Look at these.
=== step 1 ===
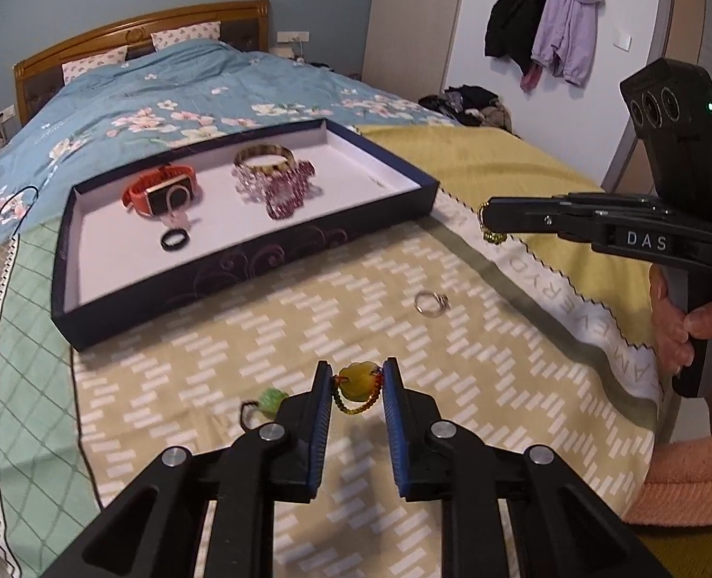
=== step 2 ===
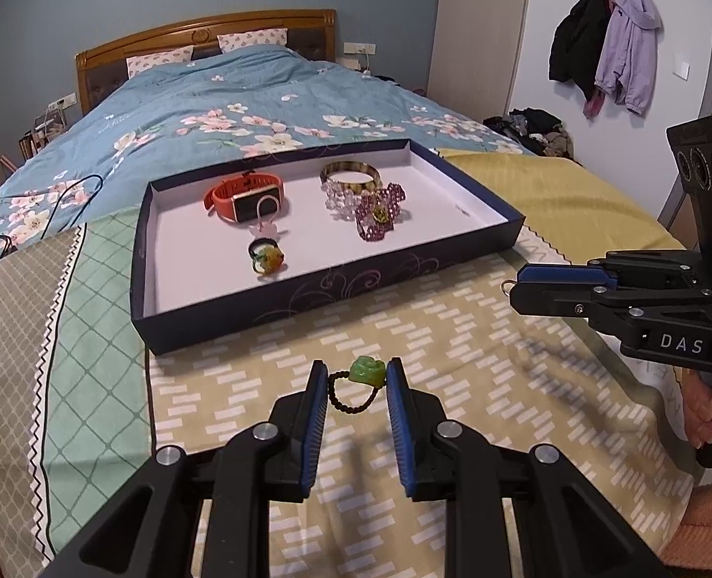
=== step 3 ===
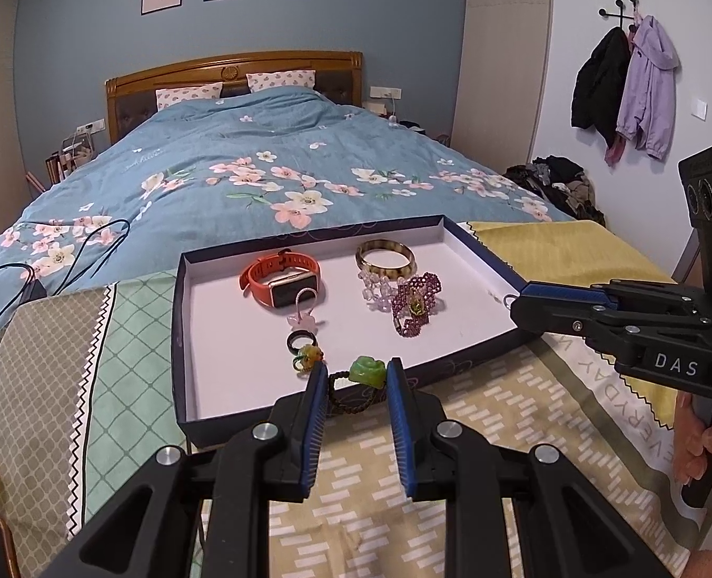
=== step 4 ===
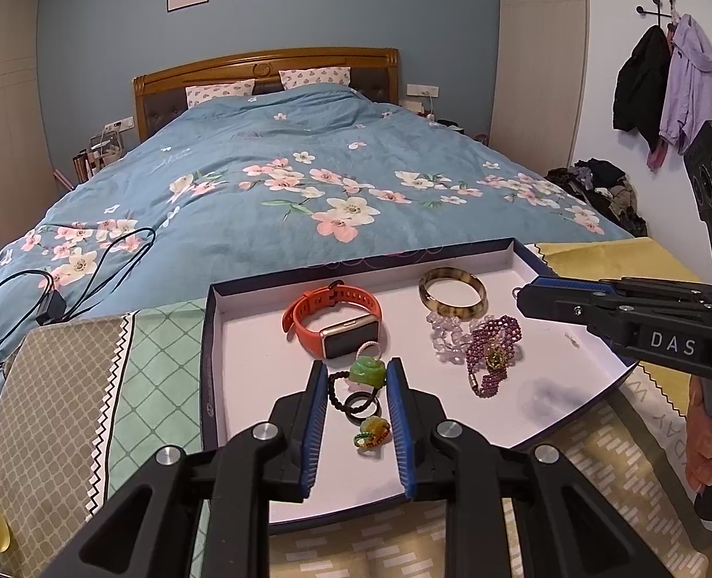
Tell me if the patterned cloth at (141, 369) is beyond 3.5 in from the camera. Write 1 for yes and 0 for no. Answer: 1
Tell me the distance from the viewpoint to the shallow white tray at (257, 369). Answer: 8.4 in
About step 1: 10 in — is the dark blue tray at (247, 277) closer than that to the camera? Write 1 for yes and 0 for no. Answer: 1
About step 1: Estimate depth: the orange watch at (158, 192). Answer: 8.7 in
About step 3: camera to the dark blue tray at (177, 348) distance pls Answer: 7.6 in
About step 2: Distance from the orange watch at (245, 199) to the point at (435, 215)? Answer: 6.7 in
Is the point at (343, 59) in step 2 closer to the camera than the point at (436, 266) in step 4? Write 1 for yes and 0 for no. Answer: 0
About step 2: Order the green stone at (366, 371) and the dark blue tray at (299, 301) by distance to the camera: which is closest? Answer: the green stone
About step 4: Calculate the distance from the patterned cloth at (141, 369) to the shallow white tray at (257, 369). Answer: 3.8 in
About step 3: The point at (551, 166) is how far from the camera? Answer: 56.7 in
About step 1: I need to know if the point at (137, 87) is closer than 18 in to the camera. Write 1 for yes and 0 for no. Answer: 0
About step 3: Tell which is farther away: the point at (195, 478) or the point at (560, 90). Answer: the point at (560, 90)
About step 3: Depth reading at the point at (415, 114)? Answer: 90.9 in
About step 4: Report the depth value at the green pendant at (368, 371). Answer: 4.9 in
